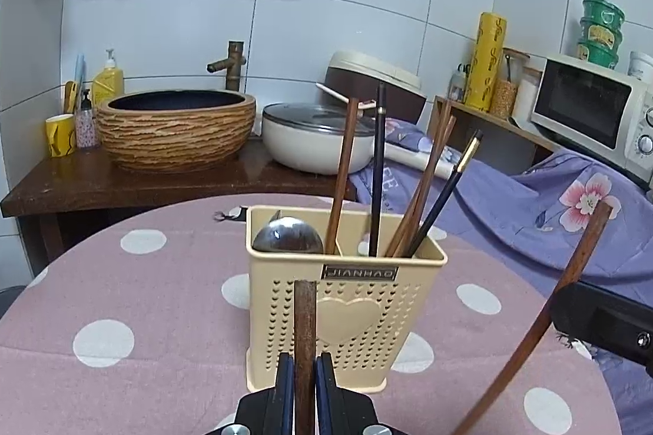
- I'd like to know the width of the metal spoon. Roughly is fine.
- 24 millimeters
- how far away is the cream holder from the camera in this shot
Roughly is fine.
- 263 millimeters
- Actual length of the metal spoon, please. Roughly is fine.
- 41 millimeters
